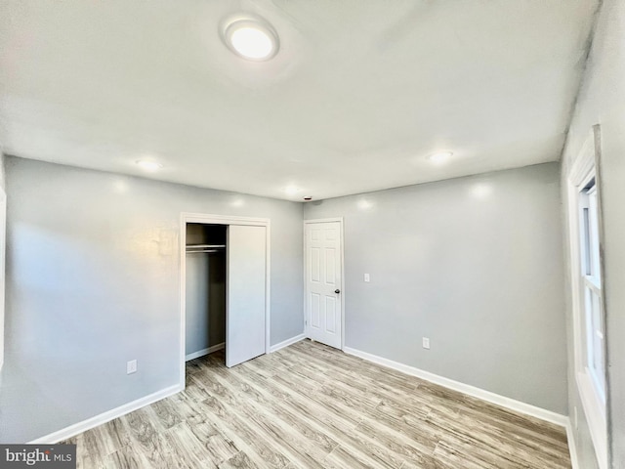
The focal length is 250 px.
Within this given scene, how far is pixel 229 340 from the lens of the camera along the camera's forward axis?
3.44 m

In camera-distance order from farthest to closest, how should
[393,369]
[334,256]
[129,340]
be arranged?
[334,256] > [393,369] > [129,340]

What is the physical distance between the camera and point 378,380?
3.03 metres

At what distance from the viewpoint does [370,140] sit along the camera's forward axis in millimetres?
1757

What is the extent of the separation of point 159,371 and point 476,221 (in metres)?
3.79

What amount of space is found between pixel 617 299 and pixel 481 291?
208 cm

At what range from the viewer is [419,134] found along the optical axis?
1664 millimetres

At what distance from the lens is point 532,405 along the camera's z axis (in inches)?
93.5

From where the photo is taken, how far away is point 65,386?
2.19 meters

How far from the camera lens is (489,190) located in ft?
8.58

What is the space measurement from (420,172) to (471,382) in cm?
231

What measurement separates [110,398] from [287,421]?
1716 millimetres

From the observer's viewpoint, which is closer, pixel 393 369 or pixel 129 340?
pixel 129 340

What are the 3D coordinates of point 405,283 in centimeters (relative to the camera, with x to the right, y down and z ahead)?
(119, 63, 322)

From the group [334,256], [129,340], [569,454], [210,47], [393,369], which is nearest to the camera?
[210,47]

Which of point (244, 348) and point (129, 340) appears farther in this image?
point (244, 348)

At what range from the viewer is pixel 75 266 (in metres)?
2.25

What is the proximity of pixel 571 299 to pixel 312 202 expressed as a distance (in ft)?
10.6

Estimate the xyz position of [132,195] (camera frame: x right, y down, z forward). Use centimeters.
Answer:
(-185, -40, 260)

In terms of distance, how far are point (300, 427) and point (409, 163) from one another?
258 cm

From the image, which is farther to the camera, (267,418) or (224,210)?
(224,210)

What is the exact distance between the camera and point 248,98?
1223 millimetres

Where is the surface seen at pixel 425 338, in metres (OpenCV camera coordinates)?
(1.36, 1.26, 3.05)
